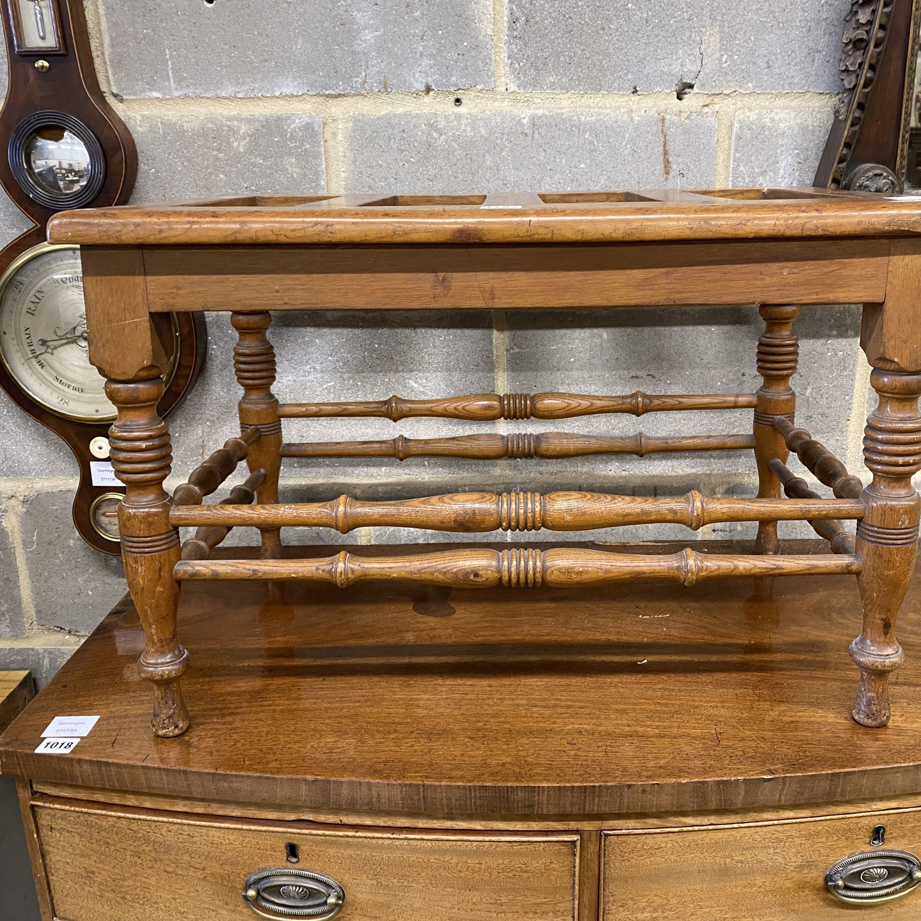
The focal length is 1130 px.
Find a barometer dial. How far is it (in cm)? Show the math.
Location: (50, 334)
Edges: (23, 253), (82, 420)
Span in pixels = sqrt((82 - 23)^2 + (420 - 253)^2) = 177 px
Physical span ≈ 19.7 cm
Distance from the camera = focal length * physical span / span in pixels = 1130 * 19.7 / 177 = 125.8 cm
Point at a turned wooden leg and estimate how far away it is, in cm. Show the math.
Location: (149, 542)
Edges: (132, 382), (171, 736)
Span in pixels = sqrt((171 - 132)^2 + (736 - 382)^2) = 356 px
Physical span ≈ 28.0 cm
Distance from the camera = focal length * physical span / span in pixels = 1130 * 28.0 / 356 = 88.9 cm
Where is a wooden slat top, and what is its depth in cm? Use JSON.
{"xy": [513, 219], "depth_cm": 81.0}
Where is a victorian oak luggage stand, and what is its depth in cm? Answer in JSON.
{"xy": [521, 278], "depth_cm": 84.1}
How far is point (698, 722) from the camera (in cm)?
94.1
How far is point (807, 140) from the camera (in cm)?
122.4
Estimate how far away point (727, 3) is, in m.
1.19
